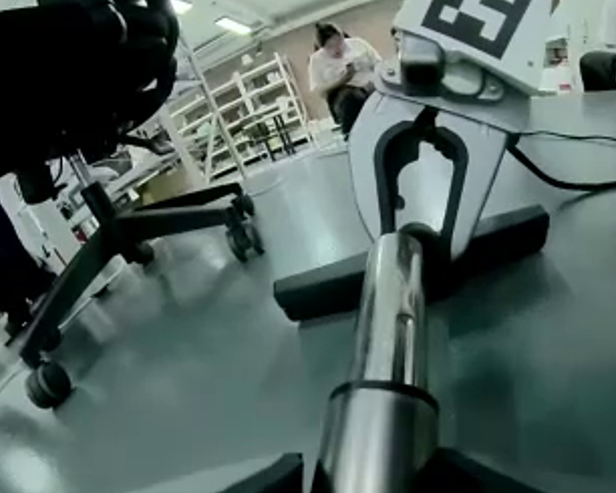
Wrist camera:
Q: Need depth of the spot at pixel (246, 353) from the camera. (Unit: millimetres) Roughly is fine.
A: About 313 millimetres.
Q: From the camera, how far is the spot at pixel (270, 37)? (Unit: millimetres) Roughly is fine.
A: About 6127 millimetres.
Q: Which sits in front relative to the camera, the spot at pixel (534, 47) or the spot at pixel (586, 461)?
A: The spot at pixel (586, 461).
